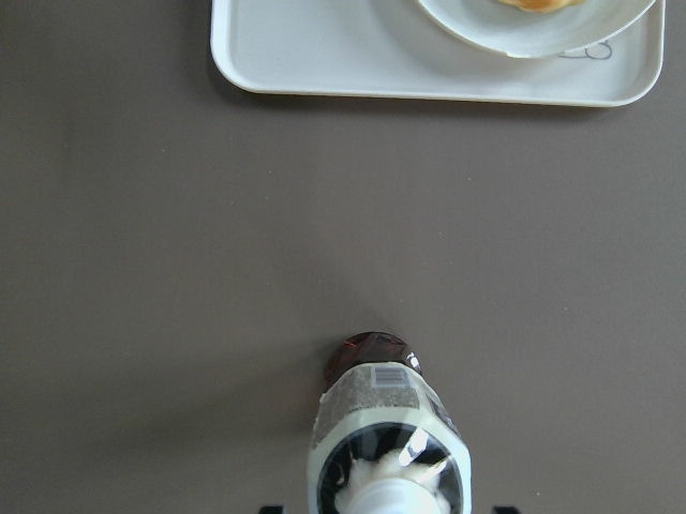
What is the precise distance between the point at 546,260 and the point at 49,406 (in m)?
0.368

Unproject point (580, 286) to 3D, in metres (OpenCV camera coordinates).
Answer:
(0.166, 0.022, 0.349)

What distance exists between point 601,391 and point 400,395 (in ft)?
0.726

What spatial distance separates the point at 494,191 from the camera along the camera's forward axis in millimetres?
349

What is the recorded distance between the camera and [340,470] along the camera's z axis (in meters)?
0.178

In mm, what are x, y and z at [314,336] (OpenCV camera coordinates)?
(-21, 58, 351)

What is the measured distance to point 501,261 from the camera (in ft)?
1.146

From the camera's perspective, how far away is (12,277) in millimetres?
354

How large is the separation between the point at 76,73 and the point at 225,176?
12.9 centimetres

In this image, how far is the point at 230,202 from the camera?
35.1 centimetres

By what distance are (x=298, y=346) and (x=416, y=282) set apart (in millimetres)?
95

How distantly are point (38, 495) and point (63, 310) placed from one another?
13.5cm

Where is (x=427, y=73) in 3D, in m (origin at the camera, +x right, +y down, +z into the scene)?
(0.058, -0.127, 0.346)

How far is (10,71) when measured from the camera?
353 mm

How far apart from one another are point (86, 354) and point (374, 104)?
27.2 cm

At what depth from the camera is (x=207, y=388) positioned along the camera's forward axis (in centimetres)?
35.2

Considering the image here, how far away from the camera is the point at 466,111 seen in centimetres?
34.9

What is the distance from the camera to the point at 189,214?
35.2cm
